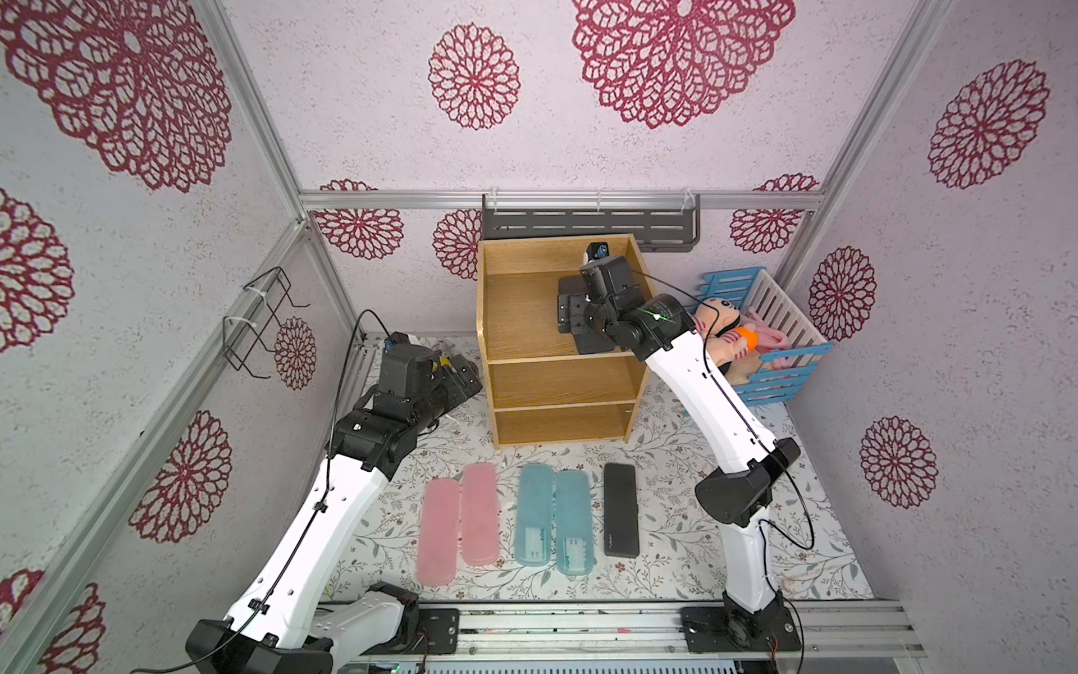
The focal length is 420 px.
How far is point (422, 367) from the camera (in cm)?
53.5
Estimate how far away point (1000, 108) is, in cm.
61.2
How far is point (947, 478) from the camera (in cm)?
69.8
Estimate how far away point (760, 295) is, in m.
1.120
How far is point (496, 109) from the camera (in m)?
0.822
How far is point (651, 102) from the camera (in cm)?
82.0
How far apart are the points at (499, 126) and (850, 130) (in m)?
0.716
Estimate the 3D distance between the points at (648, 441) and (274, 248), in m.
0.943
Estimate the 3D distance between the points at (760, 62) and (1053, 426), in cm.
72.9
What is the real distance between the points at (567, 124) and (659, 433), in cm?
71.9
